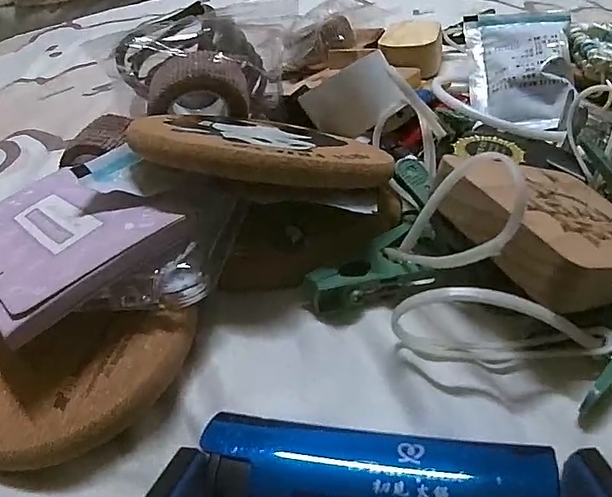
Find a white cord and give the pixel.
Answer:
(497, 355)

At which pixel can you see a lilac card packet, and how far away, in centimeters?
(66, 250), 13.3 centimeters

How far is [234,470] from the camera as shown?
0.324 feet

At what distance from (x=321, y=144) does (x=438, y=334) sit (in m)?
0.08

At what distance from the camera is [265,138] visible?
0.16 meters

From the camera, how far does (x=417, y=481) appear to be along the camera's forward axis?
0.299 feet

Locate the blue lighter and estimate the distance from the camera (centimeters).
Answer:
[386,485], 9.2 centimeters

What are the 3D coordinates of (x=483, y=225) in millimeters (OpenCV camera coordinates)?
(49, -7, 131)

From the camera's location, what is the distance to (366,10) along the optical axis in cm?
48.5

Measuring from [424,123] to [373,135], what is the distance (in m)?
0.03

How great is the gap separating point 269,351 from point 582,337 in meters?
0.09

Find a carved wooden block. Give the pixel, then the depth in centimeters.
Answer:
(559, 234), 12.0 centimeters

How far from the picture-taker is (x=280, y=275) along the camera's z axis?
0.519 ft

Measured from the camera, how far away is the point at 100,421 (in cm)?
11.0

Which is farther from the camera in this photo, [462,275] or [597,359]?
[462,275]

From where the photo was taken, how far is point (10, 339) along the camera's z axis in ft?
0.35

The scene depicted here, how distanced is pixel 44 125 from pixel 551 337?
366 mm

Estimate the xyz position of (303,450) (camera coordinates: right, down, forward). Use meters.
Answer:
(-0.001, 0.042, 0.099)

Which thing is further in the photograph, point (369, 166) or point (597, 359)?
point (369, 166)

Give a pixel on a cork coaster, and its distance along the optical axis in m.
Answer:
[58, 388], 0.117 m

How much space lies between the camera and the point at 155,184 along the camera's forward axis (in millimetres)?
151
